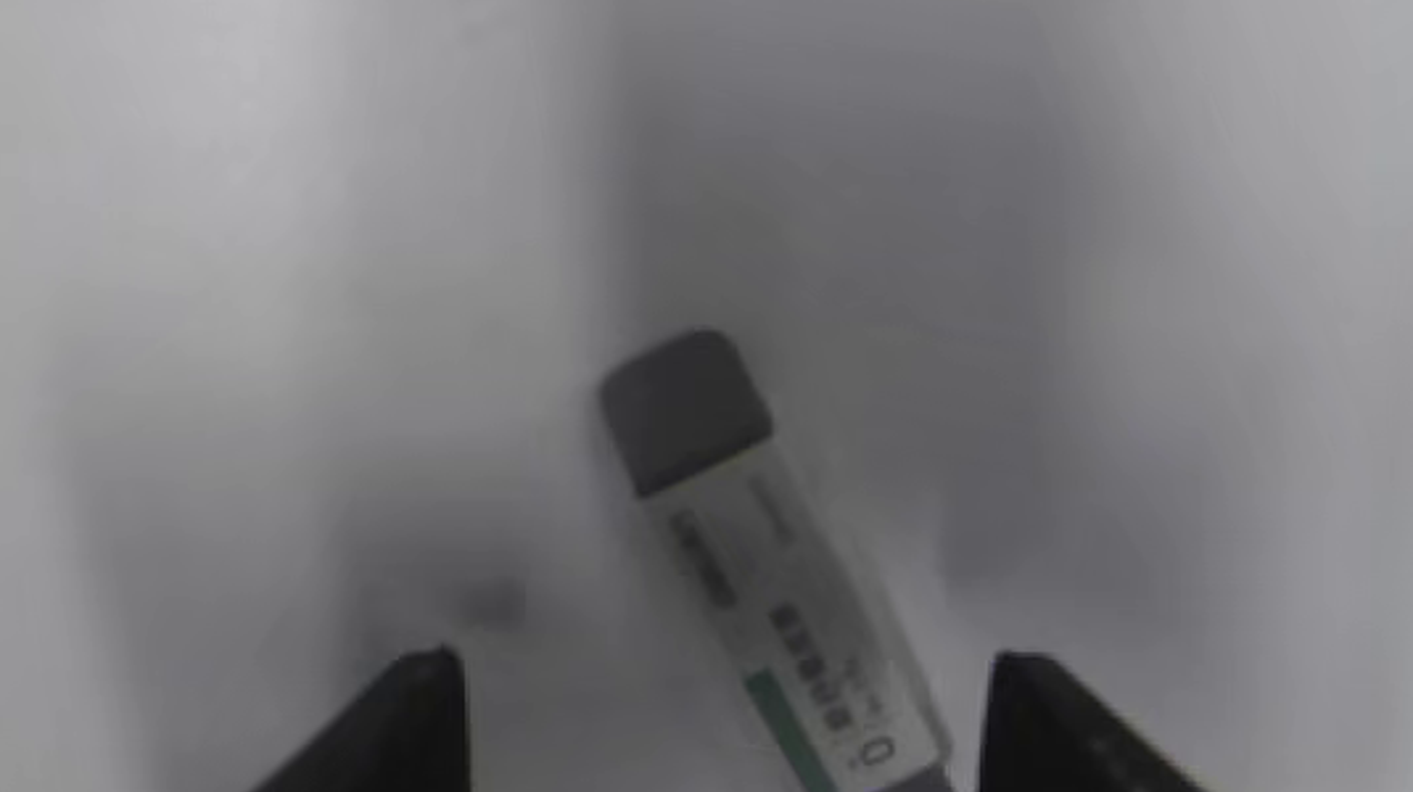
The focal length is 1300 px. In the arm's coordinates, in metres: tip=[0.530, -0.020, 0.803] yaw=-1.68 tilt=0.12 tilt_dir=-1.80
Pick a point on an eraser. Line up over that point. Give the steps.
Eraser: pixel (777, 597)
Spot straight below the gripper: (697, 634)
Offset right in the image ~ 0.009 m
Offset up in the image ~ 0.004 m
Image right, in the arm's axes = (cos(yaw), sin(yaw)) = (cos(-1.68), sin(-1.68)) = (-0.109, -0.994)
Image up, in the arm's axes = (-sin(yaw), cos(yaw)) = (0.994, -0.109)
Move = offset right * image right + offset up * image up = 0.009 * (-0.109, -0.994) + 0.004 * (0.994, -0.109) = (0.003, -0.009) m
Target = tip + move = (0.530, -0.020) + (0.003, -0.009) = (0.533, -0.029) m
Distance to move = sqrt(0.003**2 + (-0.009)**2) = 0.009 m
Lined up before moving (within 0.02 m)? 0.009 < 0.02, so yes
